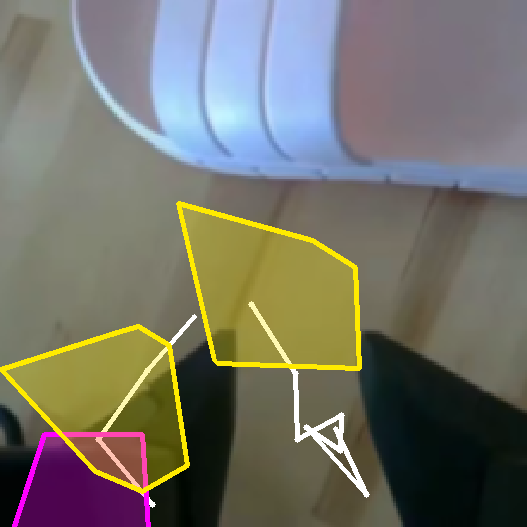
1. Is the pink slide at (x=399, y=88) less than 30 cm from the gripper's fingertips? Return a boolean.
True
